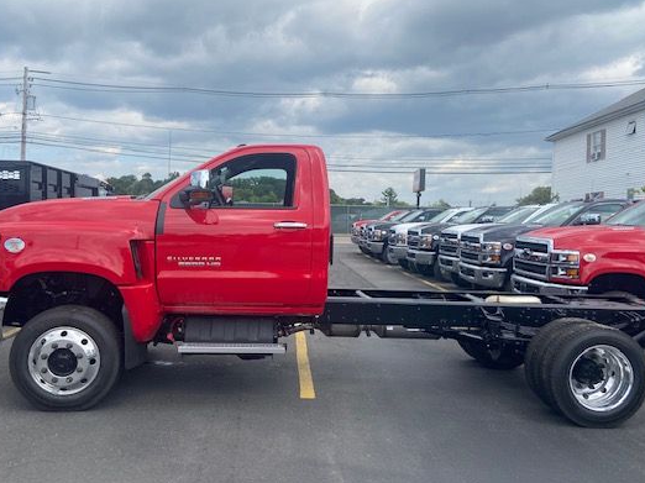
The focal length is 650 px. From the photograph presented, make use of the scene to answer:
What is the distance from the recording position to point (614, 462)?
465 cm

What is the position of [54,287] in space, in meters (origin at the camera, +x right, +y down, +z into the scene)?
(-2.41, 0.41, 5.78)

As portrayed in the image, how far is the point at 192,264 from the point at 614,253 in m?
5.02

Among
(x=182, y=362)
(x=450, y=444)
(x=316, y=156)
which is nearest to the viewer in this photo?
(x=450, y=444)

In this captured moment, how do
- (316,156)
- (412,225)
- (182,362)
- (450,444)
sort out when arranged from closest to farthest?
(450,444), (316,156), (182,362), (412,225)

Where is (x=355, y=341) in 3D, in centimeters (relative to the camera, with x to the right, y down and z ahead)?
(43, 132, 859)

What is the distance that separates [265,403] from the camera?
5709mm

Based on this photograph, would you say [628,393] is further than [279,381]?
No

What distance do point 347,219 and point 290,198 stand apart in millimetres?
36107

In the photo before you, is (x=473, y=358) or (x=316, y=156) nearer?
(x=316, y=156)

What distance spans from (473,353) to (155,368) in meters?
3.53

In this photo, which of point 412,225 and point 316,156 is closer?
point 316,156

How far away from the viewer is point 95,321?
5.29 meters

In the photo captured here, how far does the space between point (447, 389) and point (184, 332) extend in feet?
8.56

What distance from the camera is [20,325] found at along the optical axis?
19.4ft

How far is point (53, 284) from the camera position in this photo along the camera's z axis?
5.74 meters

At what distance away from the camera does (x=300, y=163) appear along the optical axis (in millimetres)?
5753

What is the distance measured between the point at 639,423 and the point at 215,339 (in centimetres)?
366

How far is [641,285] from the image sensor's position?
7887mm

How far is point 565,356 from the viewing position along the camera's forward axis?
5276mm

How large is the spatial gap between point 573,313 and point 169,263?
11.8ft

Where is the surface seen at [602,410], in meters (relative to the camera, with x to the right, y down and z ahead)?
(2.29, 1.39, 5.37)

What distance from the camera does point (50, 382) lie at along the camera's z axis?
5.23 metres
